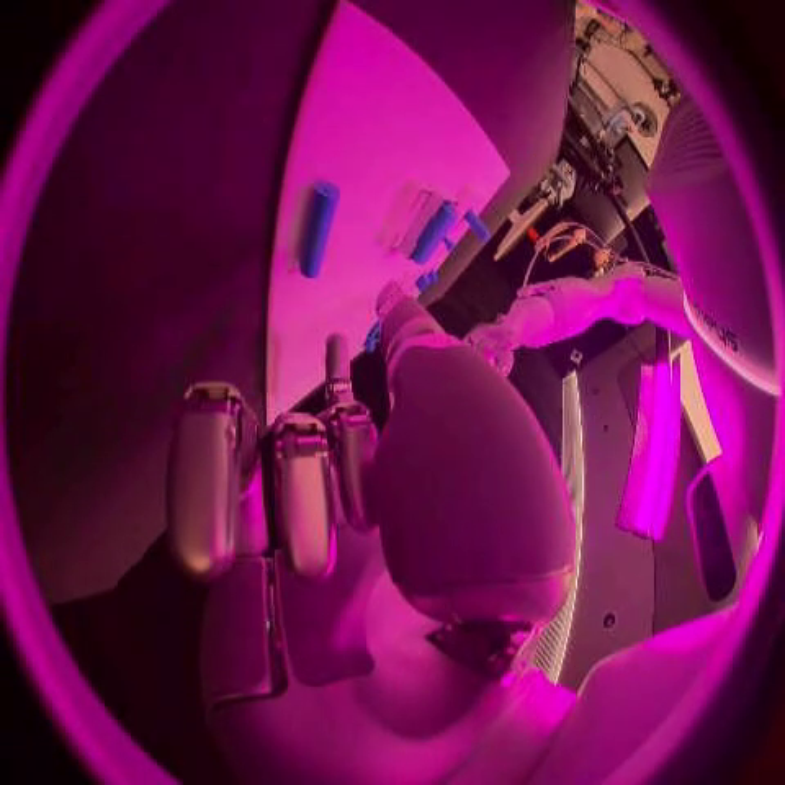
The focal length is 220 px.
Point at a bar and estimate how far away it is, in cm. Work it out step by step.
Location: (318, 228)
Endpoints: (307, 277), (326, 183)
Span in pixels = √((326 - 307)² + (277 - 183)²) = 96 px
Real span ≈ 4.8 cm
Depth = focal length · real span / span in pixels = 220 · 4.8 / 96 = 11.0 cm
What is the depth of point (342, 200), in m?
0.120
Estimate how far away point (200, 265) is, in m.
0.080
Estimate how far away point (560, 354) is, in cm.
258.2
